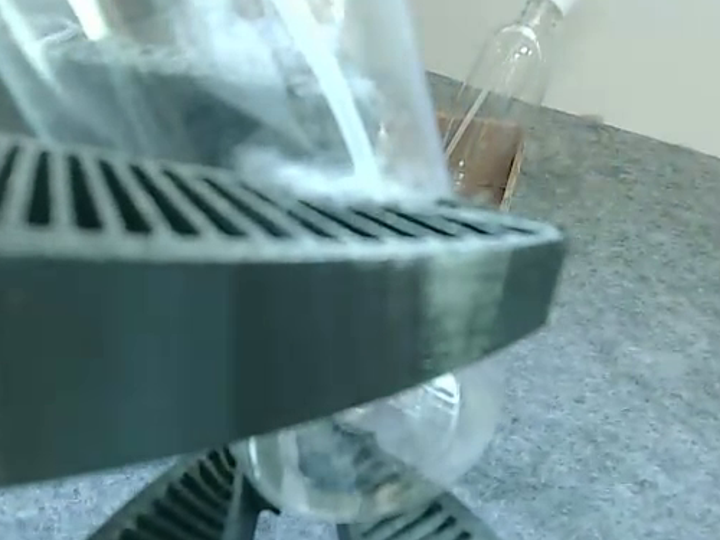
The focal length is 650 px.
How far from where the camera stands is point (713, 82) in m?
0.40

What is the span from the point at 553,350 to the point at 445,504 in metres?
0.20

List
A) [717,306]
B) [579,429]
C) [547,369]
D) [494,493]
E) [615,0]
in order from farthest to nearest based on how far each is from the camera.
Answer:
1. [615,0]
2. [717,306]
3. [547,369]
4. [579,429]
5. [494,493]

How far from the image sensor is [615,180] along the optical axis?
404 mm

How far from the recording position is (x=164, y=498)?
0.09 m

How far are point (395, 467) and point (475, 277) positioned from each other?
3.9cm

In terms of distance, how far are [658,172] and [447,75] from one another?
181 mm

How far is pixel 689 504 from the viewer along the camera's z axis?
0.22m

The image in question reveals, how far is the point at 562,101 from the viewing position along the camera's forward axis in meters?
0.46

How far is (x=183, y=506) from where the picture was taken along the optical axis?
0.303 ft

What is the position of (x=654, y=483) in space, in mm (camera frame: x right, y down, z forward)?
(103, 75, 228)

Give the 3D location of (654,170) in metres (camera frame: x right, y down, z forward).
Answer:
(0.184, -0.062, 0.414)

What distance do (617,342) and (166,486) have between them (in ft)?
0.78

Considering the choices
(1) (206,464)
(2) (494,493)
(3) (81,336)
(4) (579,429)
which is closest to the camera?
(3) (81,336)

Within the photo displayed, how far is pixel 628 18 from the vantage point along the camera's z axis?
1.348 ft

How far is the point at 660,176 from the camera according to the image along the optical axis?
408 mm

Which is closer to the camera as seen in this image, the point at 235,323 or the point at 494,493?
the point at 235,323

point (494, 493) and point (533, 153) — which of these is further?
point (533, 153)

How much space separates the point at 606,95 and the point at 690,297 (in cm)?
18.4

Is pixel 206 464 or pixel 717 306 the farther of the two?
pixel 717 306

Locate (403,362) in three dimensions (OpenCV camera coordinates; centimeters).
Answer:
(0.4, 0.9, 6.2)

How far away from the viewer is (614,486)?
0.23m

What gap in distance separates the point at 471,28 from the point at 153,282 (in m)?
0.48
